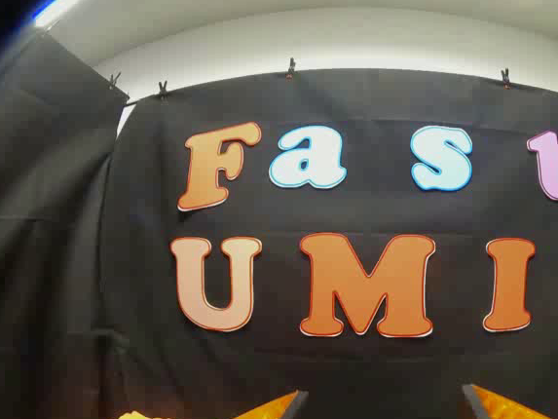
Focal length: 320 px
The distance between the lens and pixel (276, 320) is 86.4cm.
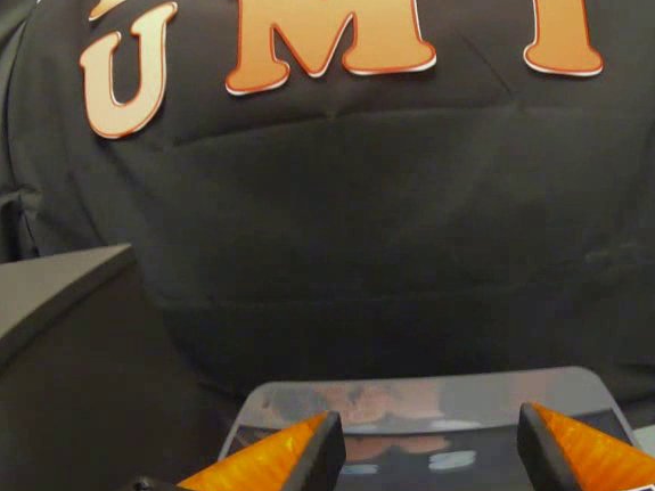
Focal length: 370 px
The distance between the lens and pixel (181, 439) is 28.2cm.
